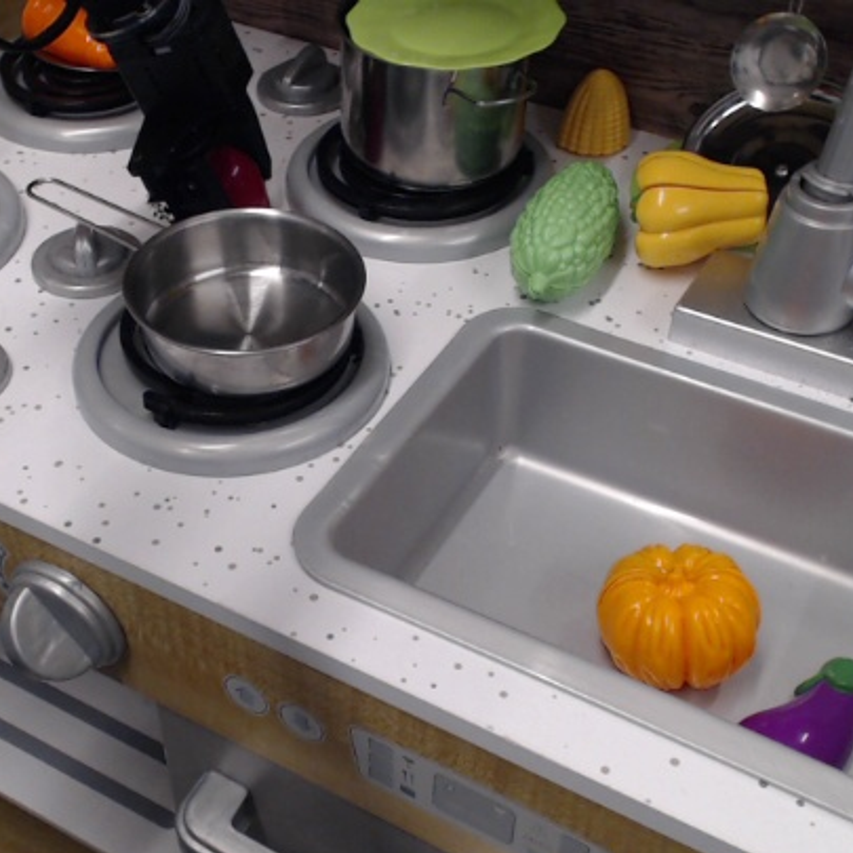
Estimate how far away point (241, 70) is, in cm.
54.8
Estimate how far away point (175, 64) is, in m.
0.533
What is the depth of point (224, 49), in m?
0.536
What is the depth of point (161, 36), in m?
0.524
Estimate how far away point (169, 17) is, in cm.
51.6
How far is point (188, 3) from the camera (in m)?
0.518
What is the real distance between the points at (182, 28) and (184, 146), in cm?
6.4
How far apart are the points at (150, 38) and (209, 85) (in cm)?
3.0
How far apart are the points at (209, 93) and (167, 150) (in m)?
0.030
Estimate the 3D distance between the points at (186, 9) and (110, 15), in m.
0.033
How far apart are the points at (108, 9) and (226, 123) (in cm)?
8.5
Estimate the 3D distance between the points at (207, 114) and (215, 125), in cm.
4.1
